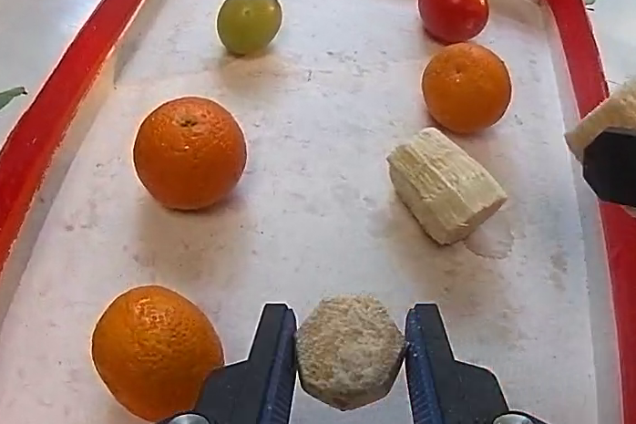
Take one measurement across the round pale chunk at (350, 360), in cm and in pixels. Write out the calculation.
True size ~ 2.4 cm
Edge pixels: (350, 294), (350, 410)
Apparent size = 410 - 294 = 116 px
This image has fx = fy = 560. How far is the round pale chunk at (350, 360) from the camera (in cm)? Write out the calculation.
Depth = focal length * true size / apparent size = 560 * 2.4 / 116 = 11.6 cm
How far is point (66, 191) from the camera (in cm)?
17.7
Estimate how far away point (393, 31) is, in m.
0.256
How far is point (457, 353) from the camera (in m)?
0.168
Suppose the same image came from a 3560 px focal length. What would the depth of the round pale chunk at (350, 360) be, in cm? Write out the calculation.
Depth = focal length * true size / apparent size = 3560 * 2.4 / 116 = 73.7 cm
